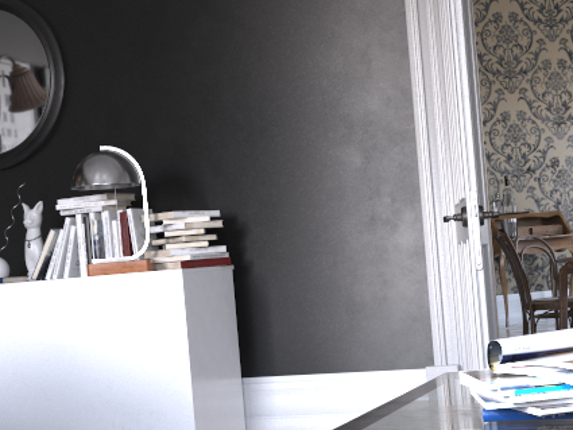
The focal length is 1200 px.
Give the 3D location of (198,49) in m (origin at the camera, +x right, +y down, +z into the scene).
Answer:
(-0.43, -0.82, 5.97)

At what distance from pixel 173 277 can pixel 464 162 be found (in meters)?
1.51

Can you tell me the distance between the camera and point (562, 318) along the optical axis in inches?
285

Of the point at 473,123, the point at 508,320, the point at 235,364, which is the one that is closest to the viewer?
the point at 235,364

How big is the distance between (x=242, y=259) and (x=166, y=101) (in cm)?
88

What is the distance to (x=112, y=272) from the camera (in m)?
5.43

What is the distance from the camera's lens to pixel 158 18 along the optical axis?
6.05 meters

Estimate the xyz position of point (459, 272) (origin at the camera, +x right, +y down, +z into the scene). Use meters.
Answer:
(0.80, 0.27, 5.49)

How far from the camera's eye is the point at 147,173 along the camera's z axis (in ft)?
19.9

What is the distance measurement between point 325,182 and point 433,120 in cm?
60

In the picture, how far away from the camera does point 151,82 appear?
19.9ft

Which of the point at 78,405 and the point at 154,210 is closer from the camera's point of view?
the point at 78,405

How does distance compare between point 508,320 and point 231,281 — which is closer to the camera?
point 231,281

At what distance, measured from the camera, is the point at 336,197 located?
5709 mm

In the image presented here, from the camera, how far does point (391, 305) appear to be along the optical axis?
5.61 m

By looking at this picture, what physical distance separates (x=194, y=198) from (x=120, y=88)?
2.28ft

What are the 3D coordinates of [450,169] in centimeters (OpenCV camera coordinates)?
(76, -21, 551)

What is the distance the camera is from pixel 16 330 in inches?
219

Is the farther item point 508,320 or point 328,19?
point 508,320

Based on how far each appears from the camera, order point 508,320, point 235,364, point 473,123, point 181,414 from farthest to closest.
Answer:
point 508,320, point 473,123, point 235,364, point 181,414

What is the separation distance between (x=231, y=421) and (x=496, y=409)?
12.1 ft

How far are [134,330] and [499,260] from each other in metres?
7.58

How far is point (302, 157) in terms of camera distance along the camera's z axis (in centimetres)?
577
